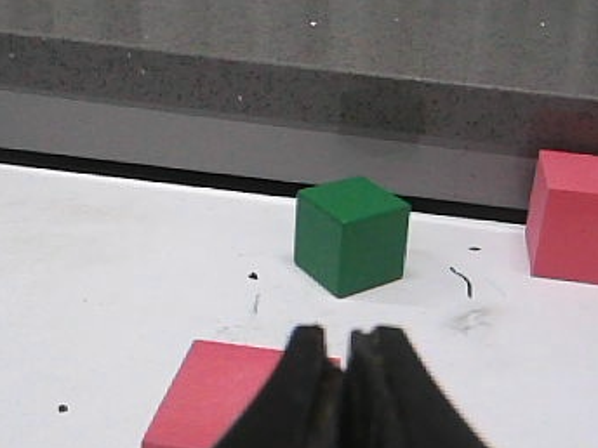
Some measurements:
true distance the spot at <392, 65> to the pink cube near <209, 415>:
33.4 centimeters.
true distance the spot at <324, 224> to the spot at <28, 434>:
18.5 centimeters.
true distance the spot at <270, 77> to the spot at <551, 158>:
19.0 centimeters.
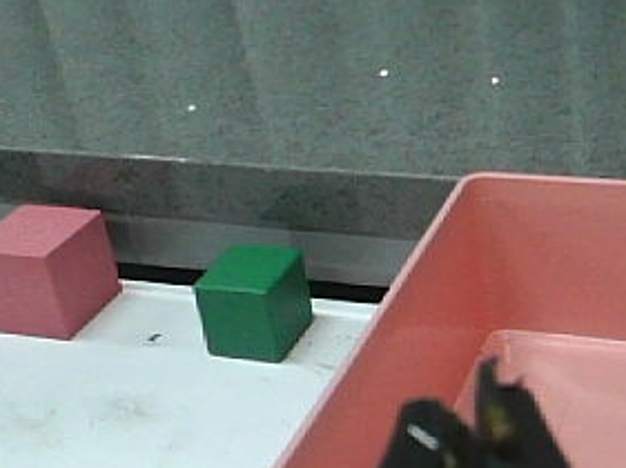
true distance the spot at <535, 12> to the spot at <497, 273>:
33.5 centimeters.
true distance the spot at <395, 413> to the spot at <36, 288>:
28.4 centimeters.
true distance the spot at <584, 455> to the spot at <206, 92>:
40.2 centimeters.
